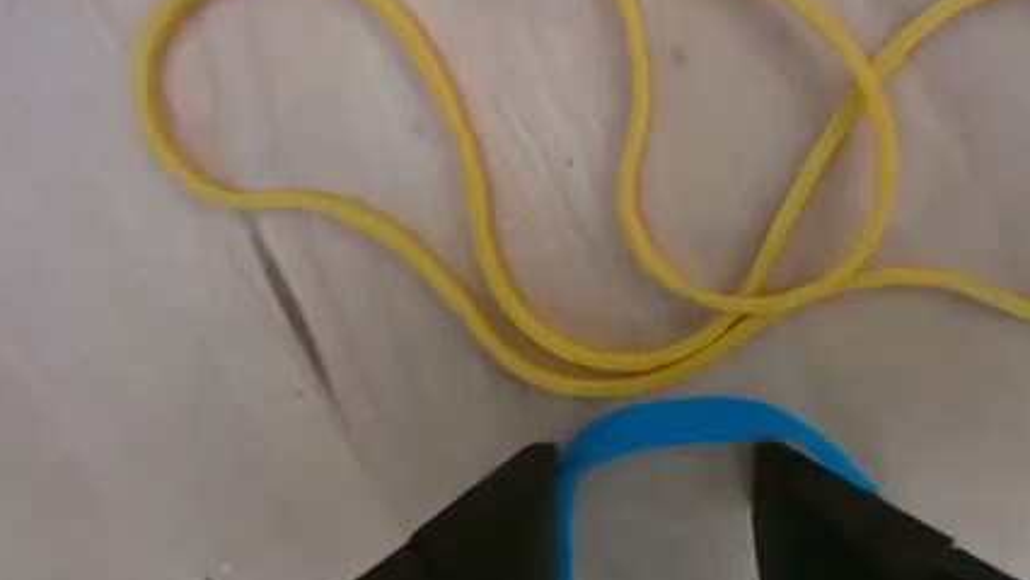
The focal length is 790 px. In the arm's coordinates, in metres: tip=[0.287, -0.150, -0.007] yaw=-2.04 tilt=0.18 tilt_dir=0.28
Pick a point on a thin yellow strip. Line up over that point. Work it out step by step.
Thin yellow strip: pixel (617, 373)
Going straight down, the gripper lands at: (652, 478)
Gap right in the image ≈ -0.005 m
Gap up in the image ≈ 0.015 m
Image right, in the arm's axes = (cos(yaw), sin(yaw)) = (cos(-2.04), sin(-2.04)) = (-0.452, -0.892)
Image up, in the arm's axes = (-sin(yaw), cos(yaw)) = (0.892, -0.452)
Move = gap right × image right + gap up × image up = -0.005 × (-0.452, -0.892) + 0.015 × (0.892, -0.452) = (0.016, -0.002) m
Goal = tip + move = (0.287, -0.150) + (0.016, -0.002) = (0.303, -0.152) m
Length of the move = √(0.016² + (-0.002)²) = 0.016 m
Already lined up (within 0.02 m)? 0.016 < 0.02, so yes
